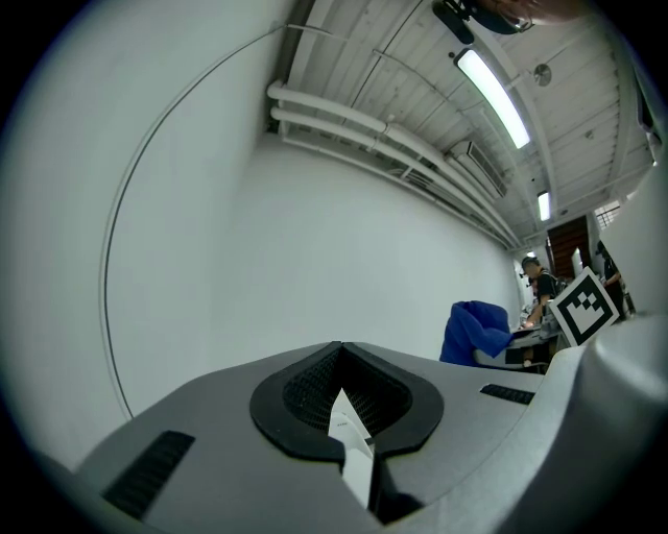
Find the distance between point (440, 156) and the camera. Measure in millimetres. 1359
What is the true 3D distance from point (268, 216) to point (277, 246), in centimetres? 23.4
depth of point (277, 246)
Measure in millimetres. 1009
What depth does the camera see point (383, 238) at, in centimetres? 137.8
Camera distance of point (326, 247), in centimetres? 114.4
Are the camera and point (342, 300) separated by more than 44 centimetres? Yes
